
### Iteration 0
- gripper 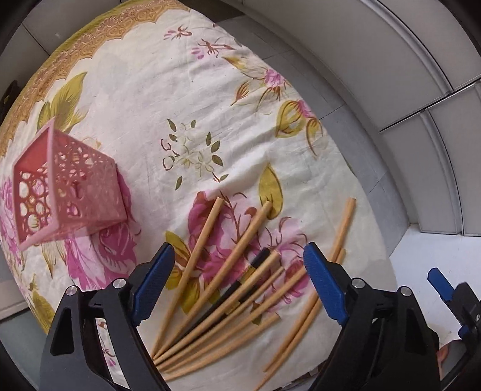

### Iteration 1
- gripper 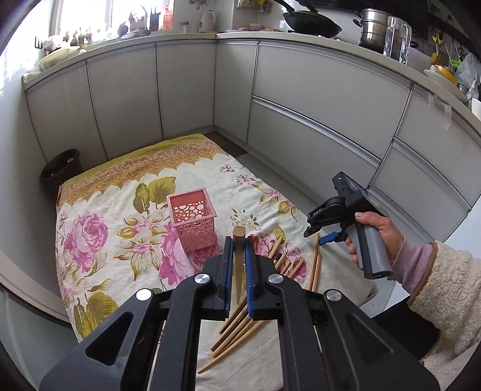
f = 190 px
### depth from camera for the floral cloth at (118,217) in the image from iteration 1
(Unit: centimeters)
Approximately 39.8 cm.

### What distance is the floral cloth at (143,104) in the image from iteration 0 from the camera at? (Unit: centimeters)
Approximately 17.4 cm.

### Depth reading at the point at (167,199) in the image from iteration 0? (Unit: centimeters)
Approximately 16.9 cm.

